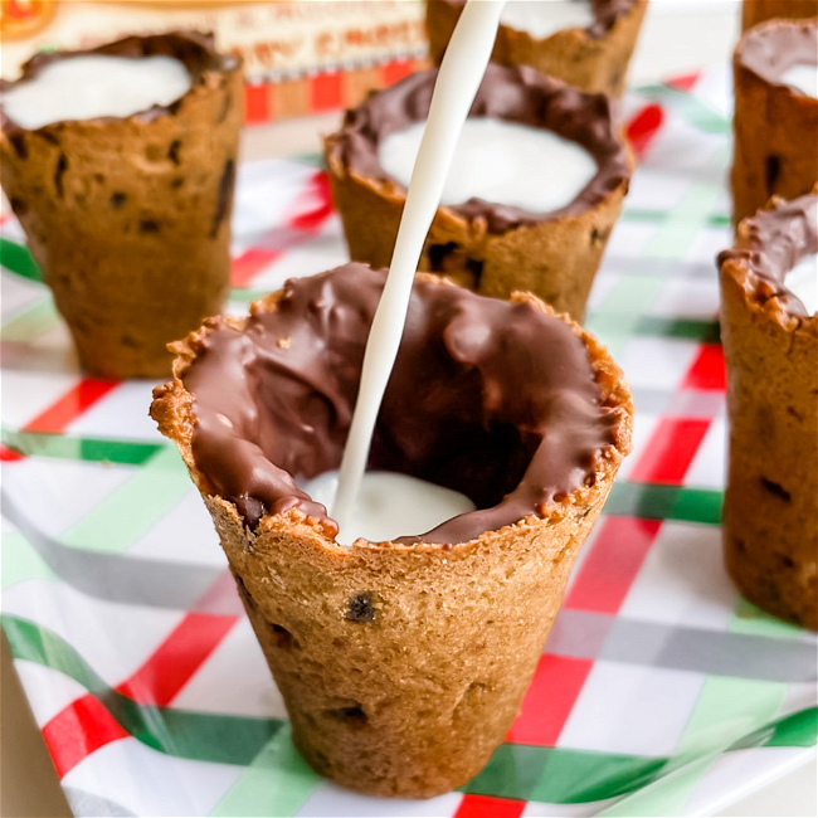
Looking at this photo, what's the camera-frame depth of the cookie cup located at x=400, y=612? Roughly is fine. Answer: 20cm.
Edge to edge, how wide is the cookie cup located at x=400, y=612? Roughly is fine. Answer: 6cm.
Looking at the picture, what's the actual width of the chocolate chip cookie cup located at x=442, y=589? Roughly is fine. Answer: 5cm.
